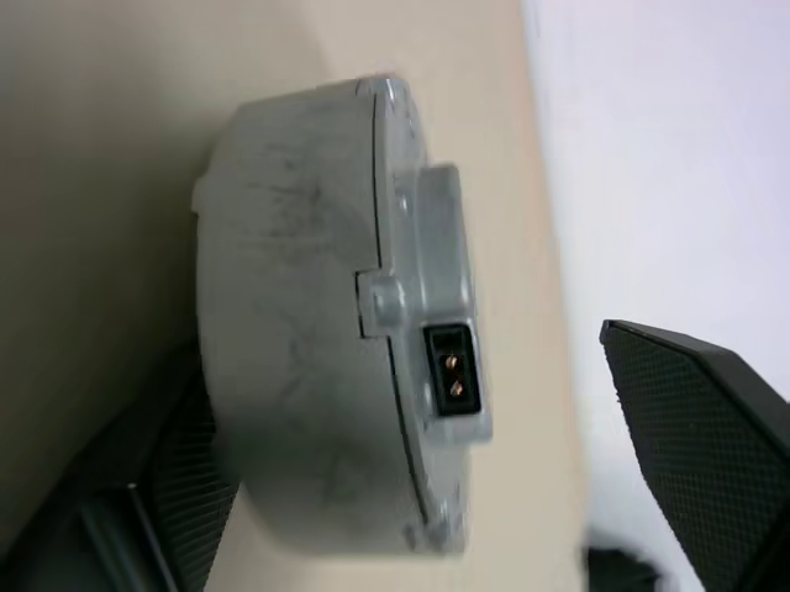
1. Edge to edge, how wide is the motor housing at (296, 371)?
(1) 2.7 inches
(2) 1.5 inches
(2)
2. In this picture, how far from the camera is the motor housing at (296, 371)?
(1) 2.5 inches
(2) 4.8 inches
(1)
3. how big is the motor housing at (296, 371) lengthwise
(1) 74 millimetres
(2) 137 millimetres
(1)
